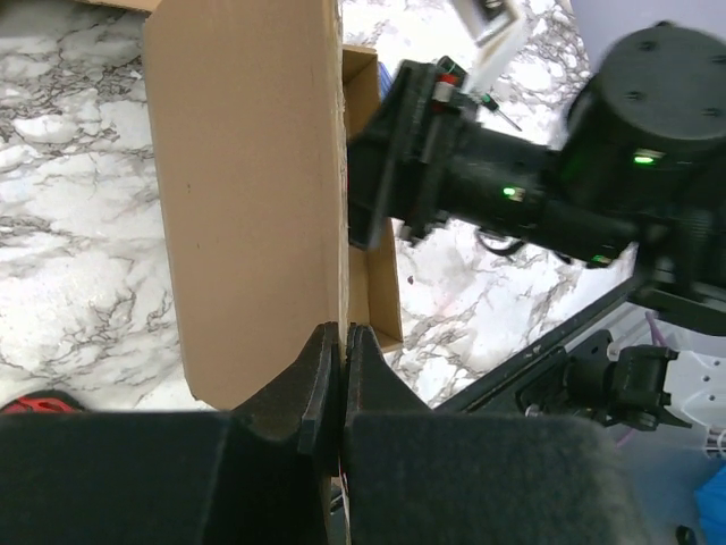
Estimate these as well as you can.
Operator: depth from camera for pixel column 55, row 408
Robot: about 12.4 inches
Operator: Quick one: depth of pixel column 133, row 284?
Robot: about 14.1 inches
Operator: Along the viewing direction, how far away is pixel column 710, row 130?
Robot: about 6.3 inches
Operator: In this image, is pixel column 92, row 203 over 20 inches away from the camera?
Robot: no
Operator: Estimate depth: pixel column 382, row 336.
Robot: about 16.3 inches
